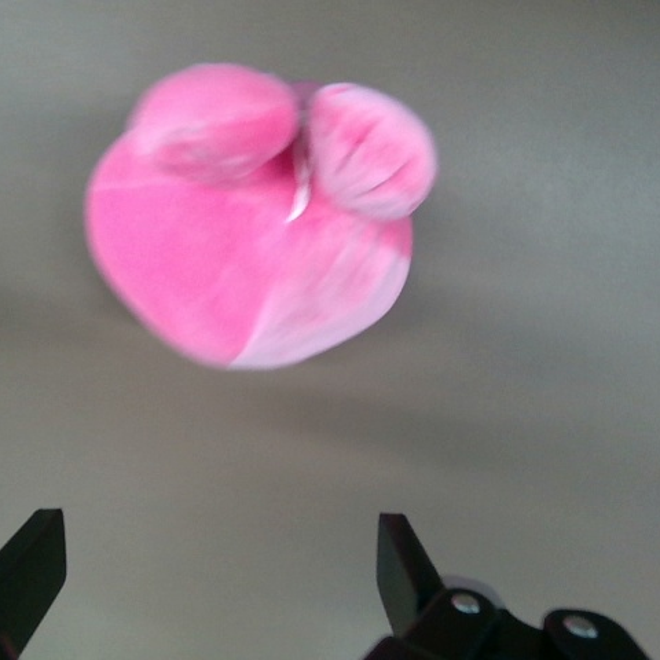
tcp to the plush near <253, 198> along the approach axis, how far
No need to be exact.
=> 7 centimetres.
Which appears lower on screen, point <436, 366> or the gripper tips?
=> The gripper tips.
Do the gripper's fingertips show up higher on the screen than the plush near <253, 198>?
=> No.
